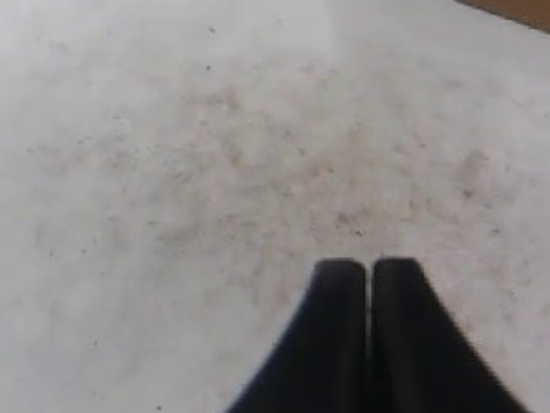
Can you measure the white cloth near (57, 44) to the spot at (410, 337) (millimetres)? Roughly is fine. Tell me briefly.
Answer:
I'd say 483 mm.
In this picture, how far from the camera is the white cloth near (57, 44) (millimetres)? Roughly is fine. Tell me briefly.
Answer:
About 544 mm from the camera.
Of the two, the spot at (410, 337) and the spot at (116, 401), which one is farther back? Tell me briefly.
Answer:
The more distant is the spot at (116, 401).
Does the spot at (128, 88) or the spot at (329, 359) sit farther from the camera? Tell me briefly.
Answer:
The spot at (128, 88) sits farther back.
